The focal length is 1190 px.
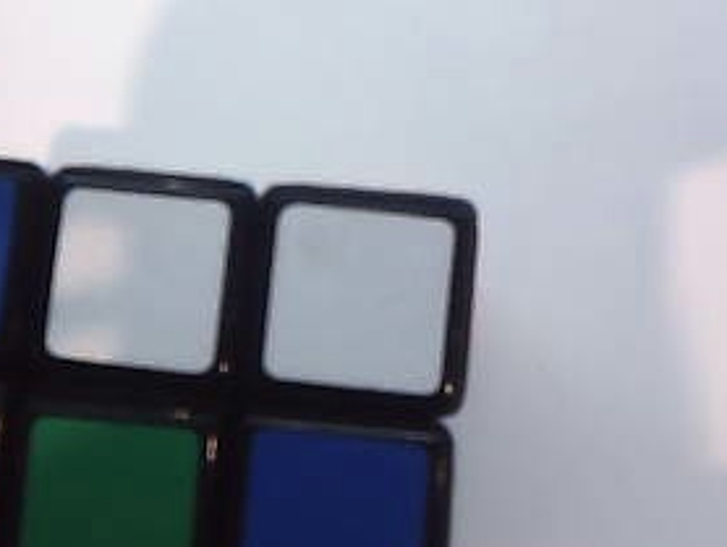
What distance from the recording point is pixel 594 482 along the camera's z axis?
15.9cm

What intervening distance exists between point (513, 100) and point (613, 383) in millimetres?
39

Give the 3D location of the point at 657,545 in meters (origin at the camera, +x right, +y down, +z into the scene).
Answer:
(0.037, 0.035, 0.159)

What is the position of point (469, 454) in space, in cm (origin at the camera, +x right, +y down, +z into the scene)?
(1.4, 2.4, 15.9)

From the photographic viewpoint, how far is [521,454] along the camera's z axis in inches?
6.26

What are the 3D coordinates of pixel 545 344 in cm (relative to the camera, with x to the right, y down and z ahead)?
(2.4, 0.9, 16.0)

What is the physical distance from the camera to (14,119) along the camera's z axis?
161 mm

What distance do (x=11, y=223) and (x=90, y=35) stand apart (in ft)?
0.255

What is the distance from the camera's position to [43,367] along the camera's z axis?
91 millimetres

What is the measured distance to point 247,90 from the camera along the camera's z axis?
0.530ft

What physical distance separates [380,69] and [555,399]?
0.162 feet

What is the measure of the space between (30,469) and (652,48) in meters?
0.107

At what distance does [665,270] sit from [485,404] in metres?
0.029

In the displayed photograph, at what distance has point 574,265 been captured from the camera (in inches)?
6.32

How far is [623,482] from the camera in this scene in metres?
0.159

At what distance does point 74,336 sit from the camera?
91 millimetres

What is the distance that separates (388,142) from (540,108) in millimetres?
20

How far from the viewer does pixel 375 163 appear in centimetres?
16.1
